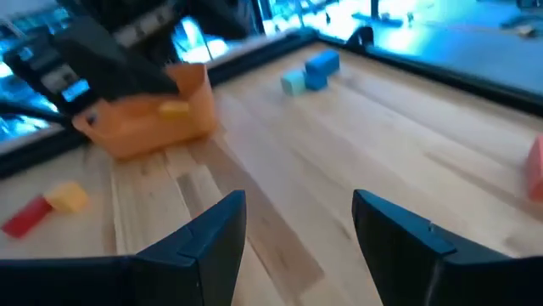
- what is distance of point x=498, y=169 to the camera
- 28.8 cm
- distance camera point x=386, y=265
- 8.0 cm
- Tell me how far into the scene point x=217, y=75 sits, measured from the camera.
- 58.5 cm
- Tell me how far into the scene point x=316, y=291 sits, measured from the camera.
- 23.3 cm
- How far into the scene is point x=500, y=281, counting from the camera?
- 4.4 cm
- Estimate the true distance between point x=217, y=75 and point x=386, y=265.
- 56.6 cm
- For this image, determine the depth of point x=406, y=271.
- 7.0 cm
